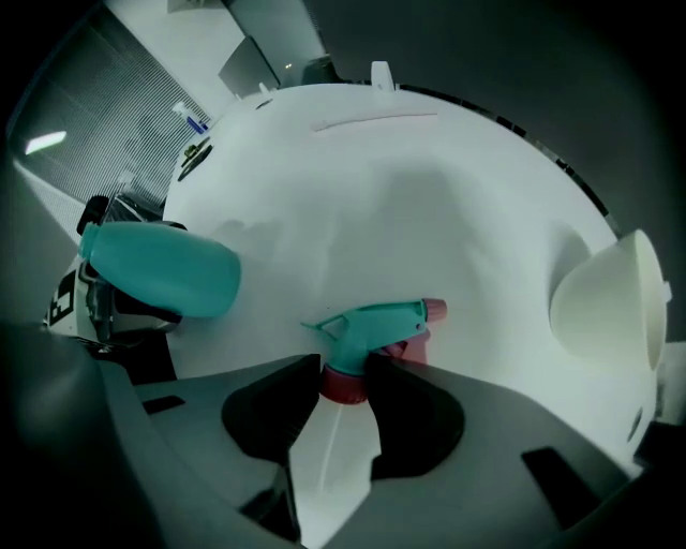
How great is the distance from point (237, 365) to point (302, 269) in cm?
11.5

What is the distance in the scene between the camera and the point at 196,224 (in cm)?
21.2

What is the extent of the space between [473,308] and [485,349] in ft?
0.100

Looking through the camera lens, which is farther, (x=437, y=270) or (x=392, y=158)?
(x=392, y=158)

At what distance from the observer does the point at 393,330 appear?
0.100 m

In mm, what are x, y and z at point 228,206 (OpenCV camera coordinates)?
(-165, -102, 193)

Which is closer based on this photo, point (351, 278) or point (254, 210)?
point (351, 278)

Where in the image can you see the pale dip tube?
(329, 445)

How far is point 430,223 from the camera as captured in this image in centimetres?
11.7

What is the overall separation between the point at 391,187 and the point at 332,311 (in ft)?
0.395

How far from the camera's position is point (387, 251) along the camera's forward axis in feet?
0.396

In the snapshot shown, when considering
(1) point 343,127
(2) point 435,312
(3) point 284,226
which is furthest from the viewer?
(1) point 343,127

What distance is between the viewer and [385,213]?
0.422 feet

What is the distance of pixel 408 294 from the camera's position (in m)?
0.110

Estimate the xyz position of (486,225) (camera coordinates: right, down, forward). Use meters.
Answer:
(0.115, -0.042, 0.104)

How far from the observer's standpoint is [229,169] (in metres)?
0.232

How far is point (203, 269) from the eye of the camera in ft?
0.399

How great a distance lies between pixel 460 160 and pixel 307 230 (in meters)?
0.171
